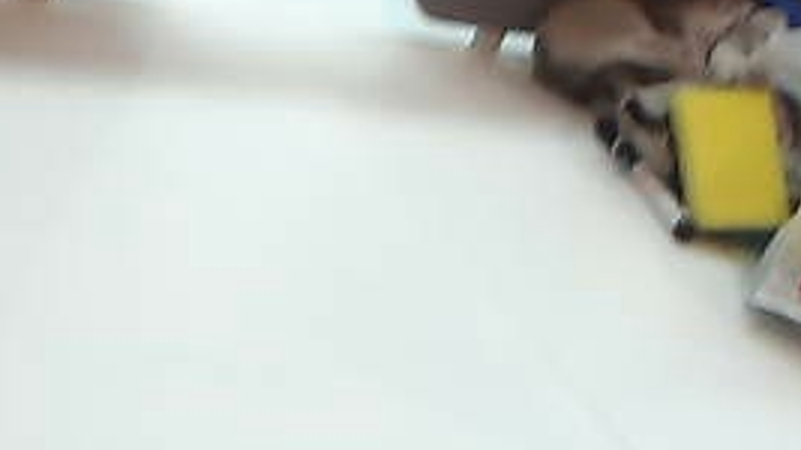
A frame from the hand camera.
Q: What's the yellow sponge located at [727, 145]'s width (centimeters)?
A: Best guess: 7.4 centimeters.
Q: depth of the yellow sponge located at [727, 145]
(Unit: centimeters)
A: Somewhere near 98.2 centimeters.
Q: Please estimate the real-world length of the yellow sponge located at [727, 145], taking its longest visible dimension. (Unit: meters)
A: I'd say 0.106 meters.
